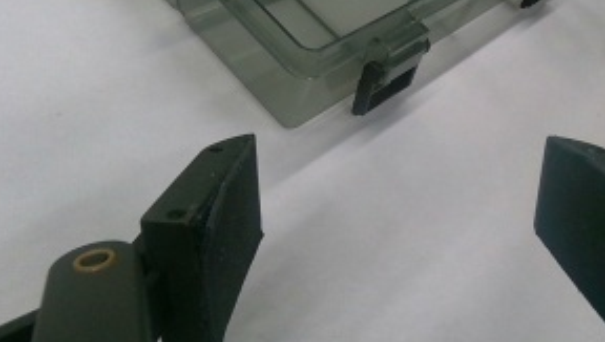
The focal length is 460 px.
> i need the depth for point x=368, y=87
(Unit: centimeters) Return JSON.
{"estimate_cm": 14.8}
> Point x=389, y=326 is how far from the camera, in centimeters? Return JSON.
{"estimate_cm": 13.2}
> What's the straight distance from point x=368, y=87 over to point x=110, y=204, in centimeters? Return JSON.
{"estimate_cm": 8.6}
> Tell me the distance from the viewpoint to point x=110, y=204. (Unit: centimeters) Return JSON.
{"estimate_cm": 13.8}
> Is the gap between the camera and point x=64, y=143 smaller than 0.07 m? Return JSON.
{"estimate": false}
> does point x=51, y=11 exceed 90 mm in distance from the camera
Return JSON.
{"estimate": true}
